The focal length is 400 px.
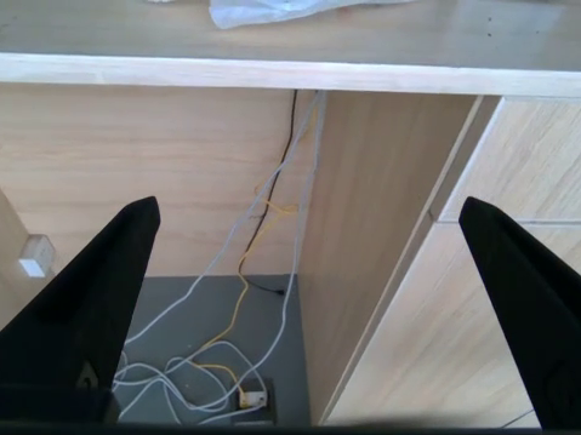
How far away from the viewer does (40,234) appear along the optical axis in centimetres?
102.7

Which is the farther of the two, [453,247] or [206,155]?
[206,155]

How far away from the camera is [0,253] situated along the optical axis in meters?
0.886

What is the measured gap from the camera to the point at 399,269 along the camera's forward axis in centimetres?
43.3

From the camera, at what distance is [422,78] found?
0.254m

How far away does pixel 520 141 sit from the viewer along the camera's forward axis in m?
0.312

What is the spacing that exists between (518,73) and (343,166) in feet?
1.344

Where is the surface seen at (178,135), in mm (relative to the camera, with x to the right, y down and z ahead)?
(-237, -172, 833)

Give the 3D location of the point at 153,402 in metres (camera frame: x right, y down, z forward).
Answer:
(-0.348, 0.472, 0.979)

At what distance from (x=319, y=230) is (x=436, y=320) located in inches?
15.75

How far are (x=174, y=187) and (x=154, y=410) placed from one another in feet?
1.838

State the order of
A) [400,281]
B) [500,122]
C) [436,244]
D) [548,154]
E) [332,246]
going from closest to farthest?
1. [500,122]
2. [548,154]
3. [436,244]
4. [400,281]
5. [332,246]

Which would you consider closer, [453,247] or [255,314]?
[453,247]

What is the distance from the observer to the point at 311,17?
0.272 meters

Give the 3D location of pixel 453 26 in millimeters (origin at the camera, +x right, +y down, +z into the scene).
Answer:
(110, -129, 272)

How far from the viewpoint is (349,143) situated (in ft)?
2.031

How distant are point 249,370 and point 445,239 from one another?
807 millimetres

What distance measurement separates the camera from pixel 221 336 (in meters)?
1.084

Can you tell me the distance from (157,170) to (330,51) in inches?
28.83

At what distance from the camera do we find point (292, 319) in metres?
1.131

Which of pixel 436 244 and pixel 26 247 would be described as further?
pixel 26 247

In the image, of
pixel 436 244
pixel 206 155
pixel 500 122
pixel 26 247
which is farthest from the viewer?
pixel 26 247

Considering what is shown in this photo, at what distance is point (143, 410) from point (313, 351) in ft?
1.490
